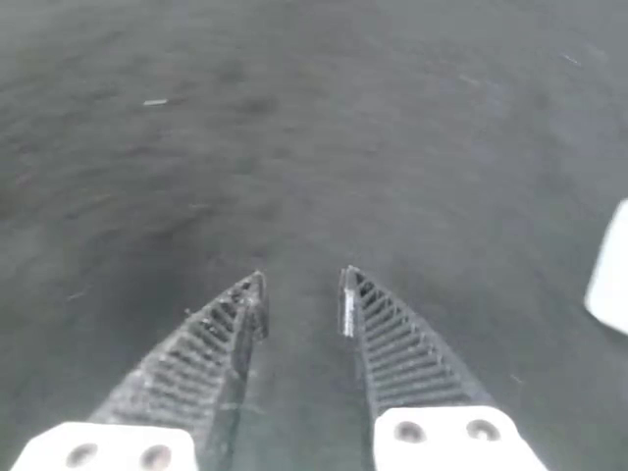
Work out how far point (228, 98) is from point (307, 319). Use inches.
About 3.5 inches
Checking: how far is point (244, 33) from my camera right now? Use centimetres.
About 17.8 centimetres
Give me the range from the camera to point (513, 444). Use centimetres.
About 7.6 centimetres
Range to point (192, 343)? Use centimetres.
About 9.8 centimetres
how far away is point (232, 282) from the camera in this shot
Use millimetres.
About 156 millimetres
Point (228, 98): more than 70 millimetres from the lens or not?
Yes
